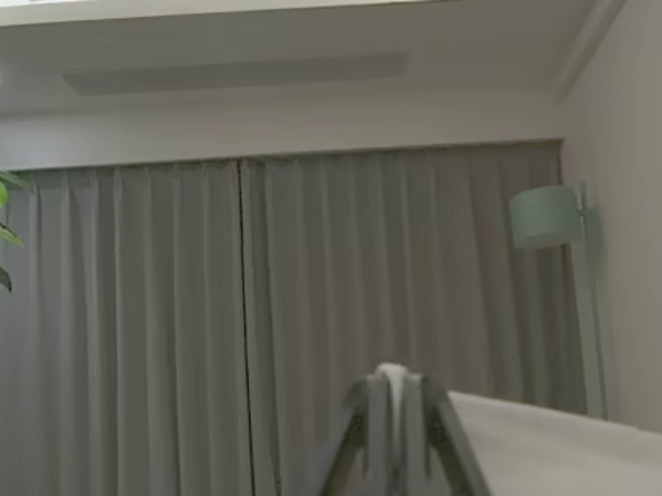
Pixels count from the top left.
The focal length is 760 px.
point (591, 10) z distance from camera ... 3.06 m
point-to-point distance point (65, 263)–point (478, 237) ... 1.93 m
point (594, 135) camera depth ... 3.16 m
